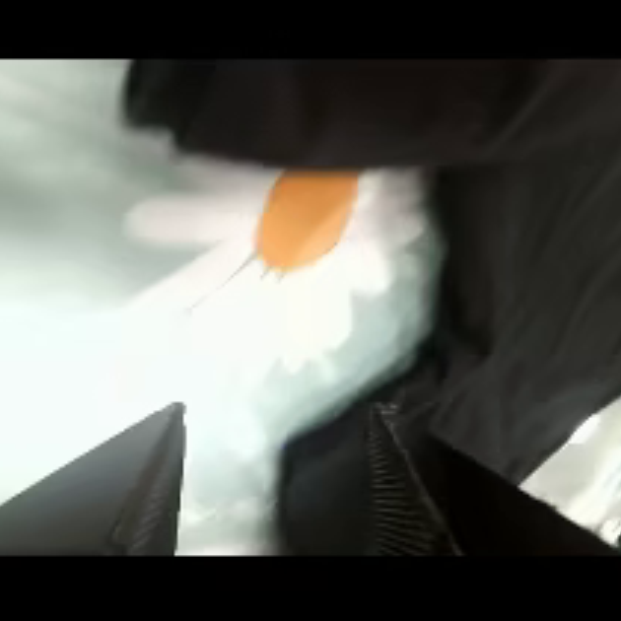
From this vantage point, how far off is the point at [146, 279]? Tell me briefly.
That's 18.5 cm.
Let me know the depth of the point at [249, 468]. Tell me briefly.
The point at [249, 468] sits about 26.3 cm away.
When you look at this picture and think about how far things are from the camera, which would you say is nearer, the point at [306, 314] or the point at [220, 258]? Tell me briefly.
The point at [220, 258] is closer.
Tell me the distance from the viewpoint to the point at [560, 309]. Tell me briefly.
Roughly 37.8 cm from the viewpoint.
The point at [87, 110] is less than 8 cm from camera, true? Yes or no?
no
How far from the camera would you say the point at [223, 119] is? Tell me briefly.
The depth is 17.5 cm.
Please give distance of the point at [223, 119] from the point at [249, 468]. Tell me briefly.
Somewhere around 13.8 cm.
